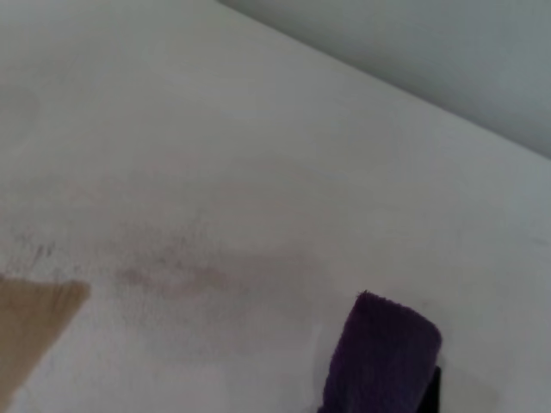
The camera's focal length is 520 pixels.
the spot at [154, 333] range from camera	285 mm
estimated depth of the spot at [490, 220]	356 mm
camera range to the spot at [360, 292]	312 mm
farther from lens, the spot at [211, 142] or the spot at [295, 272]	the spot at [211, 142]
depth to the spot at [394, 268]	327 mm
measured distance the spot at [211, 142] to the spot at [295, 272]	120 mm
the spot at [394, 268] distance from the spot at [154, 333]	149 mm
